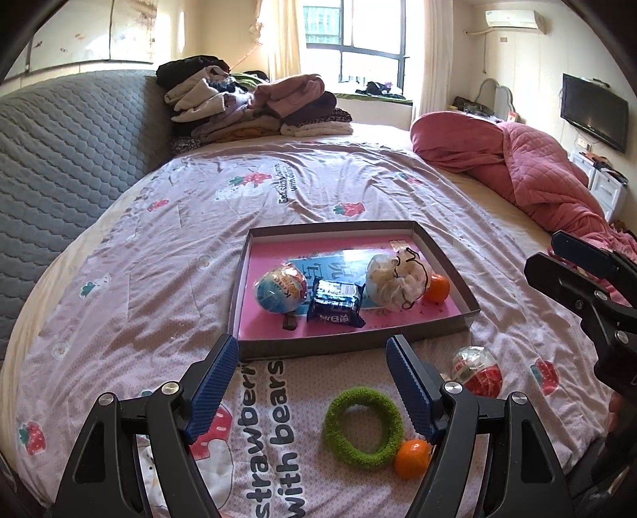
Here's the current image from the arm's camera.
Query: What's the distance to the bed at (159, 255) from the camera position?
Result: 38.6 centimetres
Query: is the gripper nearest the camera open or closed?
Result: it's open
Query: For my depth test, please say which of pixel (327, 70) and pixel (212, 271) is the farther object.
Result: pixel (327, 70)
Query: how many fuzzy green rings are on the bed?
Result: There is one fuzzy green ring.
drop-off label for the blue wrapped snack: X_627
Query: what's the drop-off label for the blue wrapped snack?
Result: The drop-off label is X_627.
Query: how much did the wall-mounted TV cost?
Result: can't tell from a photo
